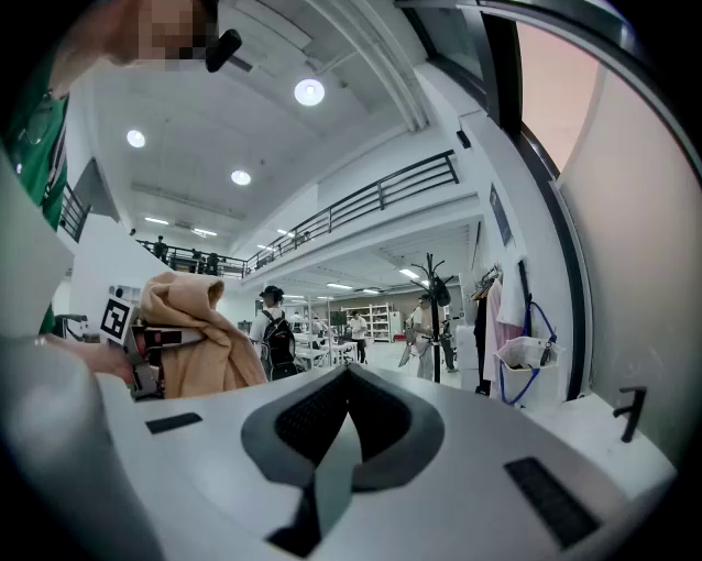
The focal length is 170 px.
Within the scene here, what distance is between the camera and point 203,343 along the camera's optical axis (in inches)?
8.38

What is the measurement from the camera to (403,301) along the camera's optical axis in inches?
225.83

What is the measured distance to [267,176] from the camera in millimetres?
4105

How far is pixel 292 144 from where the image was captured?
130.22 inches

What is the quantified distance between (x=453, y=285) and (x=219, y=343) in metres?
6.053

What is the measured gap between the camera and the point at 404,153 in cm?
266.1

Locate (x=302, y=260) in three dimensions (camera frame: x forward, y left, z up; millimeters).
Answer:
(3573, 1082, 451)

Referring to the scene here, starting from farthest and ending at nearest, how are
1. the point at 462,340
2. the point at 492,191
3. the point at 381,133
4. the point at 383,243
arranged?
1. the point at 381,133
2. the point at 383,243
3. the point at 462,340
4. the point at 492,191

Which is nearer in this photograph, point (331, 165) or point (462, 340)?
point (462, 340)

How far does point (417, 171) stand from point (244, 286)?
6307 mm

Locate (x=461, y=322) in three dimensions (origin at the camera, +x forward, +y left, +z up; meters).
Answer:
(2.030, -1.540, -0.589)

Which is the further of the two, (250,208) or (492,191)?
(250,208)

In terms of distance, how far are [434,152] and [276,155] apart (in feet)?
12.263

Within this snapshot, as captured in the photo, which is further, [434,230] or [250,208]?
[250,208]

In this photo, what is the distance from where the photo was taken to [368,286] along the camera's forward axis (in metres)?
5.861

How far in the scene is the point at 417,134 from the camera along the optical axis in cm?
253.1

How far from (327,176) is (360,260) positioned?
2.384m

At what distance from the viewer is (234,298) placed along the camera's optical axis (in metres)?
5.576

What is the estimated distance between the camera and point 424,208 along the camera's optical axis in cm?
204.7

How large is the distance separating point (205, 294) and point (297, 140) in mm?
4670

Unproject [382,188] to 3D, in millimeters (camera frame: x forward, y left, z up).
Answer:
(2742, -563, 1654)

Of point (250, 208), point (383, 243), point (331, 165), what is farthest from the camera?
point (250, 208)

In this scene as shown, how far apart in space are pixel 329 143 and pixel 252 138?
1890 millimetres
